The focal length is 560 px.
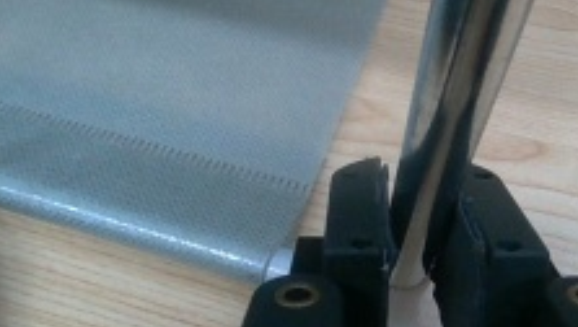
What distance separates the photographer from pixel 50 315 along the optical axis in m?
0.14

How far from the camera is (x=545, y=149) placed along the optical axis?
6.15 inches

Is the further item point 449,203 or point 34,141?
point 34,141

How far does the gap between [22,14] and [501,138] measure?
15.7cm

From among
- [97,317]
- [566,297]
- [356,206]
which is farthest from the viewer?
[97,317]

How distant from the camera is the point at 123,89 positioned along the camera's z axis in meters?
0.17

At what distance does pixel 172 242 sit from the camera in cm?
13.8

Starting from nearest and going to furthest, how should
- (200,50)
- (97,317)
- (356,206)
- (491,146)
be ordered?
(356,206)
(97,317)
(491,146)
(200,50)

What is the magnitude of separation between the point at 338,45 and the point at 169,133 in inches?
2.34

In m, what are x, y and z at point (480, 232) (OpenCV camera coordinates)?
(0.028, 0.010, 0.078)

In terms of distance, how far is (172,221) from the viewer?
0.460 feet

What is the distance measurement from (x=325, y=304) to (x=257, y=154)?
0.287 feet

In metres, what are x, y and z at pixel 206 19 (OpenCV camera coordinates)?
(-0.026, -0.047, 0.189)

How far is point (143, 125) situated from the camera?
0.16 meters

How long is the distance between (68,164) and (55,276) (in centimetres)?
2.9

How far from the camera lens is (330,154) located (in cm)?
15.9

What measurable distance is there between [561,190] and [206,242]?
96mm

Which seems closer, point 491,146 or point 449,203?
point 449,203

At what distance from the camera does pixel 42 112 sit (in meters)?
0.17

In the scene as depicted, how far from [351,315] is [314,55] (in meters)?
0.11

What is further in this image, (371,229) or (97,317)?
(97,317)

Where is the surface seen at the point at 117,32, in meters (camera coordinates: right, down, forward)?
(-0.053, -0.041, 0.187)

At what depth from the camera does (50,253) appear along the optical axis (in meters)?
0.15
